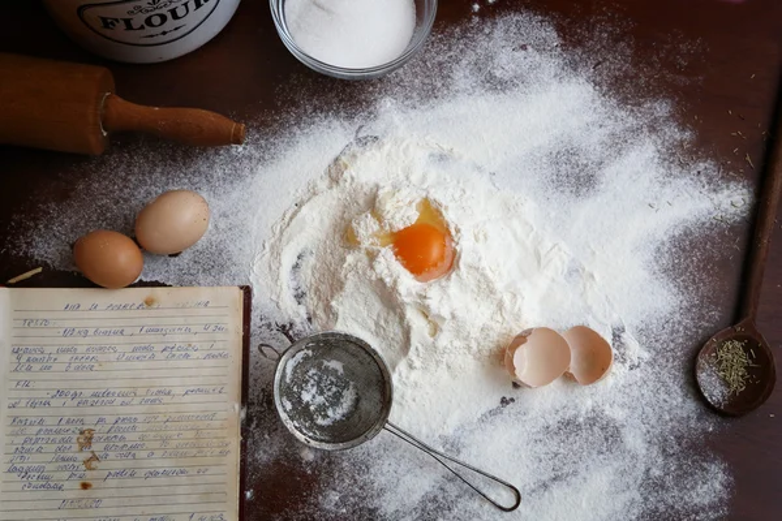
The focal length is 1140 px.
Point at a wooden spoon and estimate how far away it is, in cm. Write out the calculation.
Pixel: (747, 309)
Endpoints: (729, 413), (781, 108)
Size in the image = sqrt((781 - 729)^2 + (413 - 108)^2) = 309 px
True size ≈ 23.9 cm
Distance from the camera = focal length * true size / size in the image = 1140 * 23.9 / 309 = 88.2 cm
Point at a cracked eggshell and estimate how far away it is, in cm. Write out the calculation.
Pixel: (537, 357)
Endpoints: (506, 366), (568, 347)
Size in the image = sqrt((568 - 506)^2 + (366 - 347)^2) = 65 px
True size ≈ 4.9 cm
Distance from the camera = focal length * true size / size in the image = 1140 * 4.9 / 65 = 85.9 cm
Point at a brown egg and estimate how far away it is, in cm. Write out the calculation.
Pixel: (172, 222)
Endpoints: (138, 241), (206, 203)
Size in the image = sqrt((206 - 138)^2 + (241 - 203)^2) = 78 px
True size ≈ 5.7 cm
Distance from the camera = focal length * true size / size in the image = 1140 * 5.7 / 78 = 83.3 cm
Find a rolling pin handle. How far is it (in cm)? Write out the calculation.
Pixel: (172, 123)
Endpoints: (103, 112), (244, 136)
Size in the image = sqrt((244 - 103)^2 + (136 - 112)^2) = 143 px
True size ≈ 10.5 cm
Distance from the camera = focal length * true size / size in the image = 1140 * 10.5 / 143 = 83.7 cm
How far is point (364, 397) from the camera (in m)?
0.853
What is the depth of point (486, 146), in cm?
89.3
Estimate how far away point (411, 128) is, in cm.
89.1
